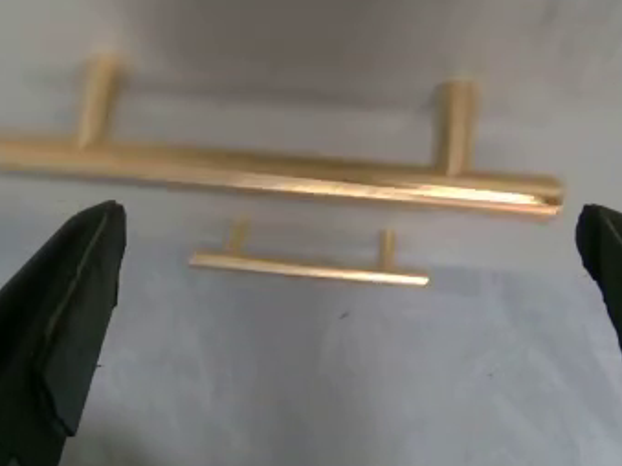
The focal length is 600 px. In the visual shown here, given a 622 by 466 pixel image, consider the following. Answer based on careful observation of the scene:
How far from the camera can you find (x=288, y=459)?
0.529 m

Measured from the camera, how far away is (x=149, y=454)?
1.770 ft

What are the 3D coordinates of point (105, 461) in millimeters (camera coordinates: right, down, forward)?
(-186, 208, 542)

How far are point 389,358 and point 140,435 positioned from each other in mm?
237

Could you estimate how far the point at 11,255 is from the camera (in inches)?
23.39

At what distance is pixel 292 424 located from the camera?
53.6 cm

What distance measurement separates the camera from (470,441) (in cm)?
52.1

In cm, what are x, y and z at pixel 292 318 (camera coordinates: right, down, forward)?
(-1.7, 7.9, 55.7)

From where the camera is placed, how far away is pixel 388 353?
544 mm

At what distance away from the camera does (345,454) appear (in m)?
0.526

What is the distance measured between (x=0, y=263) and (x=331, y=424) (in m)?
0.359

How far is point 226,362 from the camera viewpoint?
553 millimetres

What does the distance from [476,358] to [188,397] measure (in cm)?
26.4

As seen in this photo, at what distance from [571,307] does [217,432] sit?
0.340 metres

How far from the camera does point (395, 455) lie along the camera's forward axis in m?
0.522

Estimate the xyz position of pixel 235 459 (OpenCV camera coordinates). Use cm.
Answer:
(-6.7, 20.2, 53.2)

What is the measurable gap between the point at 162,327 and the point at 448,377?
267mm

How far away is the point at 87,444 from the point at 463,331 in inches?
14.14
